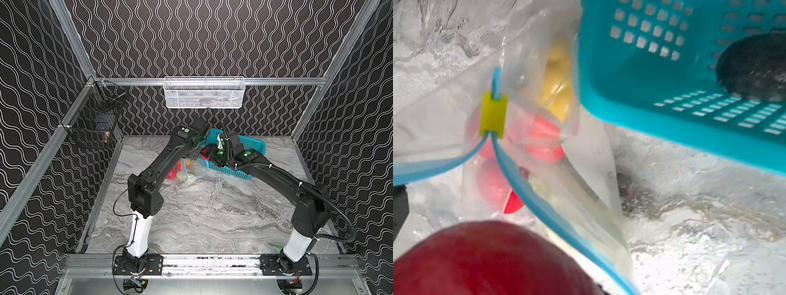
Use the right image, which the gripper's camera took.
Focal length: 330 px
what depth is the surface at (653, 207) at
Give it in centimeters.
approx. 30.5 centimeters
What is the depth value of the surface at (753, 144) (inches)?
approx. 6.8 inches
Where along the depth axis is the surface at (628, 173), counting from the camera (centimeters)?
approx. 31.6 centimeters
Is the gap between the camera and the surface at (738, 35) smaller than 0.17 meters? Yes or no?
no
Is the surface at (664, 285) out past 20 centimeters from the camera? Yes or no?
yes
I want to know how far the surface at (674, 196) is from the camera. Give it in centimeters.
approx. 29.7 centimeters
